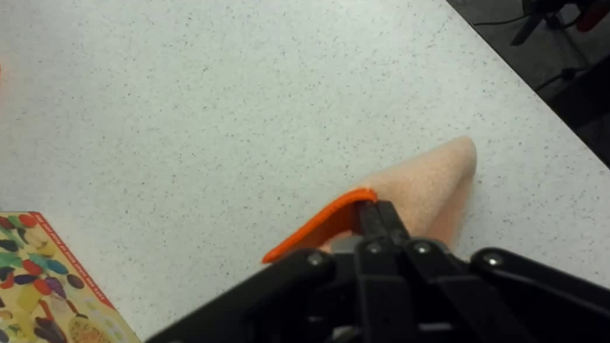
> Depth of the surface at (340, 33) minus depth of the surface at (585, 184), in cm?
4.9 cm.
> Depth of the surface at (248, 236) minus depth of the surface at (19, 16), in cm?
-7.1 cm.
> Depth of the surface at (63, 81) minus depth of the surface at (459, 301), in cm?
29.8 cm.
